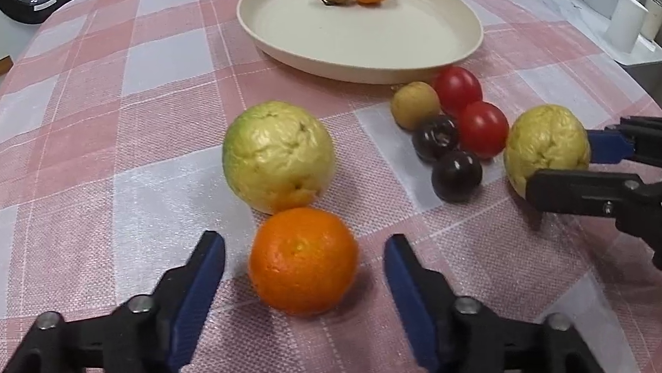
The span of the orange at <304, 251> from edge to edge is 3.7 cm.
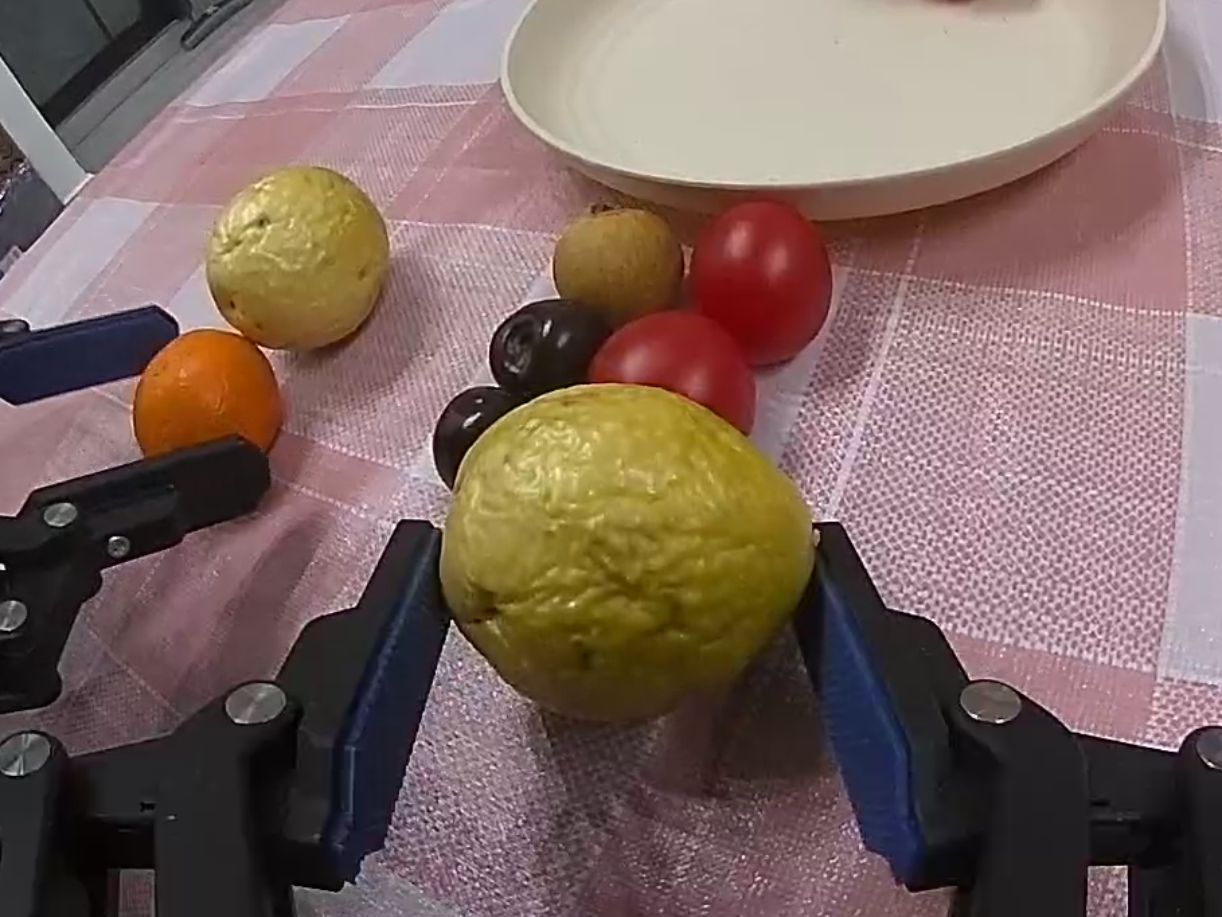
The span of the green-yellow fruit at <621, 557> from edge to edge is 4.6 cm.
